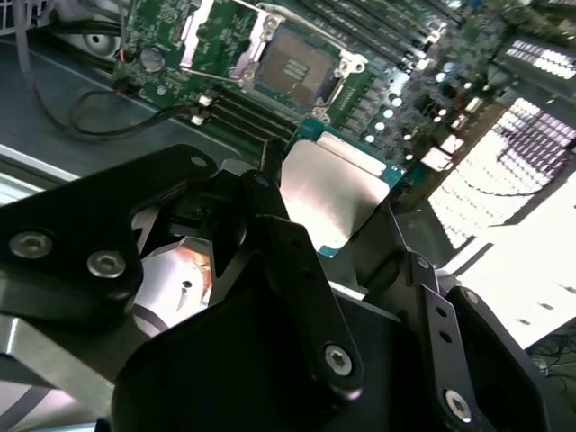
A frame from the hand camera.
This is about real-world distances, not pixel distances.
Distance (pixel <456, 183>, pixel <181, 322>): 29.6 cm
more distant: pixel <181, 322> or pixel <456, 183>: pixel <456, 183>
distance between pixel <72, 311> and pixel <237, 361>: 3.0 cm
nearer the camera, pixel <426, 223> or pixel <237, 361>: pixel <237, 361>
line length pixel <490, 124> to pixel <426, 223>: 9.8 cm
lens-to-pixel <490, 124> distance: 29.6 cm
pixel <72, 311> distance from lens: 6.1 cm
